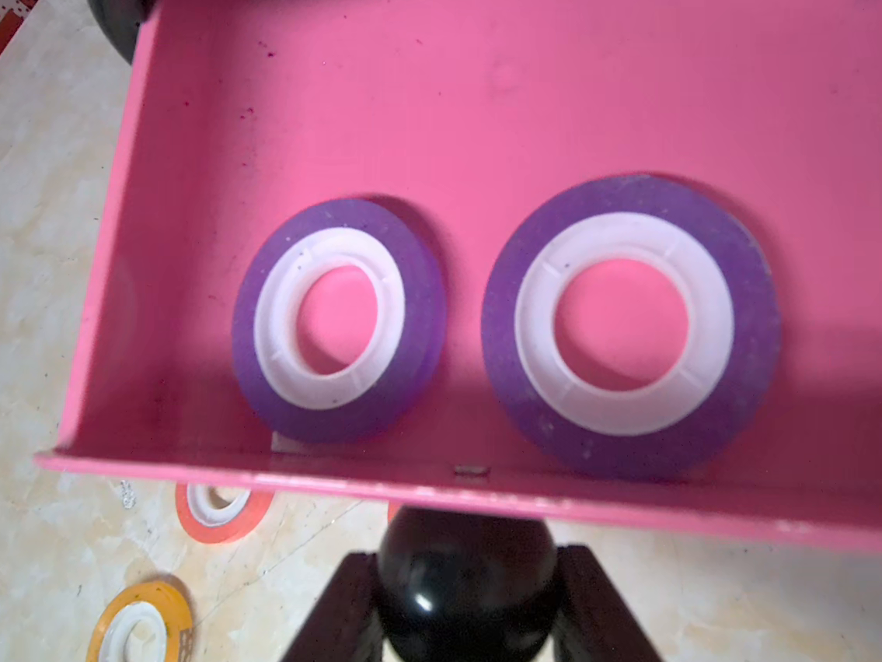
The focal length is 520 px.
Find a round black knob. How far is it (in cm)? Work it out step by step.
Pixel: (468, 589)
Edge pixels: (376, 594), (555, 613)
Span in the image = √((555 - 376)² + (613 - 594)²) = 180 px
Physical span ≈ 2.7 cm
Distance = focal length × physical span / span in the image = 520 × 2.7 / 180 = 7.8 cm
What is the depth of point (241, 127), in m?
0.138
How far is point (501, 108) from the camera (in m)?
0.118
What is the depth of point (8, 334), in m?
0.364
